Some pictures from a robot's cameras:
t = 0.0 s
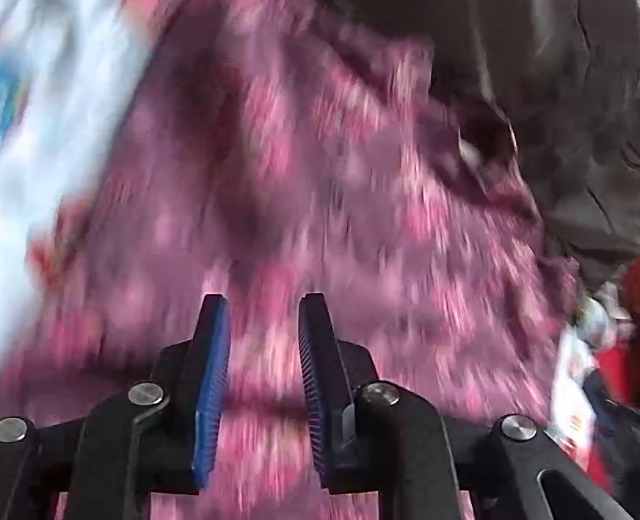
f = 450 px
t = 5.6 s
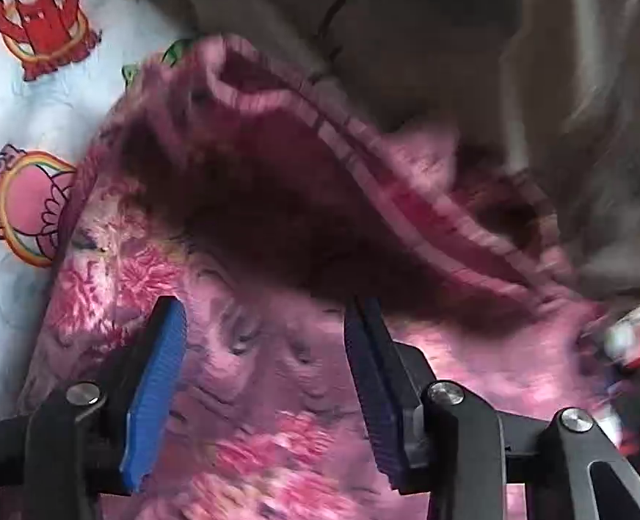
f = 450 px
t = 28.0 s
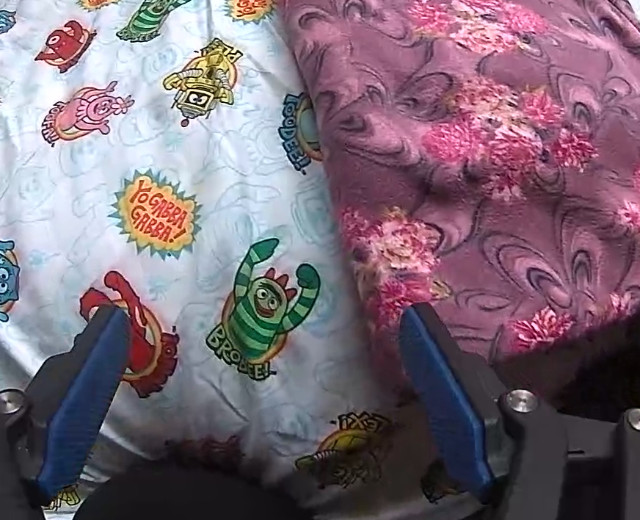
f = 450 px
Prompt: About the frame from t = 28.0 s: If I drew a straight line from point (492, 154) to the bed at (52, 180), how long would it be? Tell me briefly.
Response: Roughly 19.7 centimeters.

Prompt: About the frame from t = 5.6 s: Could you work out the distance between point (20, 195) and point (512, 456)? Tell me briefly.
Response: approx 13.5 centimeters

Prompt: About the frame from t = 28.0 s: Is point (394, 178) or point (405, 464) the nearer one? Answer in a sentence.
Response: Pretty sure it's point (394, 178).

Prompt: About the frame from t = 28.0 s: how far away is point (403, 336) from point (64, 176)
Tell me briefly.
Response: Around 17.4 centimeters, point to point.

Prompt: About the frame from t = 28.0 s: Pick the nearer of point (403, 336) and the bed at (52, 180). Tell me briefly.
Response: Closer: point (403, 336)

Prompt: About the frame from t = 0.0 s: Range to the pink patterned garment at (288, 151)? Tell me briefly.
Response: Roughly 20.8 centimeters.

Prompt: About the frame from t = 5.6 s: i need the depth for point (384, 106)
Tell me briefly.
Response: About 21.3 centimeters from the camera.

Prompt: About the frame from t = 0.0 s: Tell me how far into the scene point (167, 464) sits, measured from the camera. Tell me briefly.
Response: Maybe 6.8 centimeters.

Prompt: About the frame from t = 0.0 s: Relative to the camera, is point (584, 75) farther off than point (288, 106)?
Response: yep

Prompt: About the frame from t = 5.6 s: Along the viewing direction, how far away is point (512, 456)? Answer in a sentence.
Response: Point (512, 456) sits about 7.3 centimeters away.

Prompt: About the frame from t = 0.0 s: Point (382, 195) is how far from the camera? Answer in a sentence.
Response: It's roughly 24.4 centimeters from the lens.

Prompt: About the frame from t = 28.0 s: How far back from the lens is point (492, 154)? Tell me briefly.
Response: Around 15.6 centimeters.

